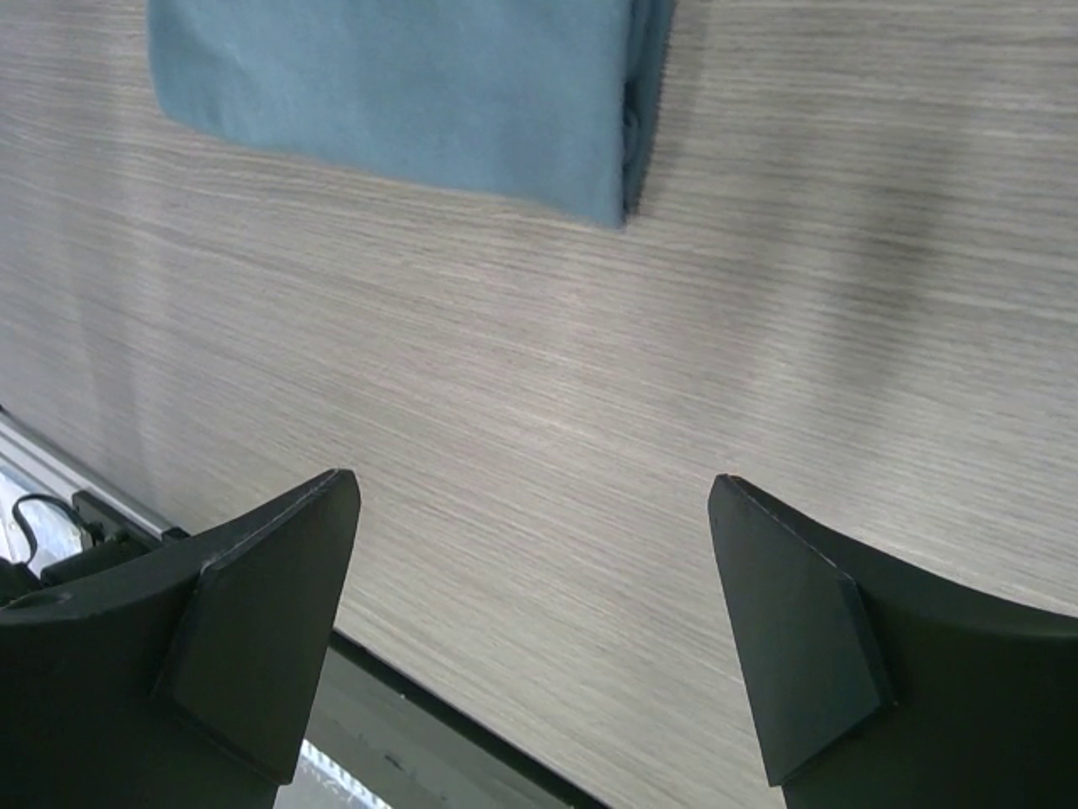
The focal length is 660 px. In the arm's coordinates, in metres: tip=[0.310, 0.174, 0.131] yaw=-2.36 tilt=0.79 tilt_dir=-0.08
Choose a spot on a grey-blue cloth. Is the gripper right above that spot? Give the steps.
Grey-blue cloth: pixel (526, 100)
Going straight down, the gripper lands at: (704, 375)
Error right in the image ≈ -0.070 m
Error up in the image ≈ 0.095 m
Image right, in the arm's axes = (cos(yaw), sin(yaw)) = (cos(-2.36), sin(-2.36)) = (-0.710, -0.704)
Image up, in the arm's axes = (-sin(yaw), cos(yaw)) = (0.704, -0.710)
Move = error right × image right + error up × image up = -0.070 × (-0.710, -0.704) + 0.095 × (0.704, -0.710) = (0.117, -0.018) m
Goal = tip + move = (0.310, 0.174) + (0.117, -0.018) = (0.427, 0.156) m
Length of the move = √(0.117² + (-0.018)²) = 0.118 m
Lined up (within 0.02 m)? 0.118 ≥ 0.02, so no
